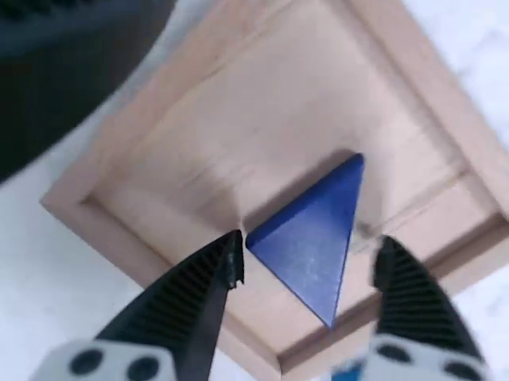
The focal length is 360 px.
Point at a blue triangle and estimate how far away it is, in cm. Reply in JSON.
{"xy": [314, 247], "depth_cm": 11.4}
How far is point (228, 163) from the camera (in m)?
0.11
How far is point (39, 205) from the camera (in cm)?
12.0
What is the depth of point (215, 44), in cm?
9.5
